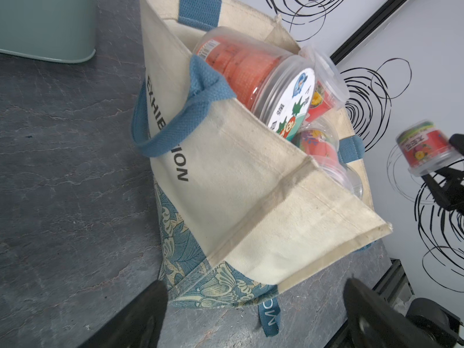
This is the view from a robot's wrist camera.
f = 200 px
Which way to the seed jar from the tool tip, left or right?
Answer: Right
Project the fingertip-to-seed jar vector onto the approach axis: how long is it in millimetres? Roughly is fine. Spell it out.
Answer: Two hundred twenty-eight millimetres
